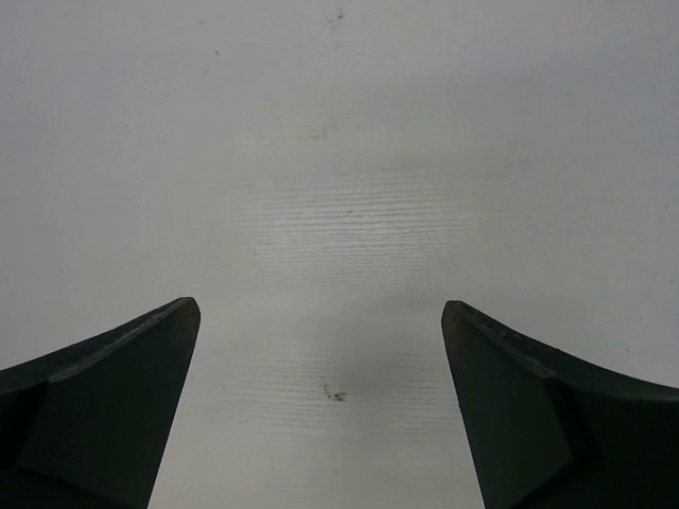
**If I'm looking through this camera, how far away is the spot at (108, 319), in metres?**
0.31 m.

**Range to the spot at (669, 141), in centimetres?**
27 cm.

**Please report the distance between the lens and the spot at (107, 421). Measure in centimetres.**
9 cm.

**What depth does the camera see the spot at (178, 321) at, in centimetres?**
13 cm.

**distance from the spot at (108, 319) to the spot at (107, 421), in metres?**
0.25 m.

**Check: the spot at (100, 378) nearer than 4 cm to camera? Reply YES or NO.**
NO.

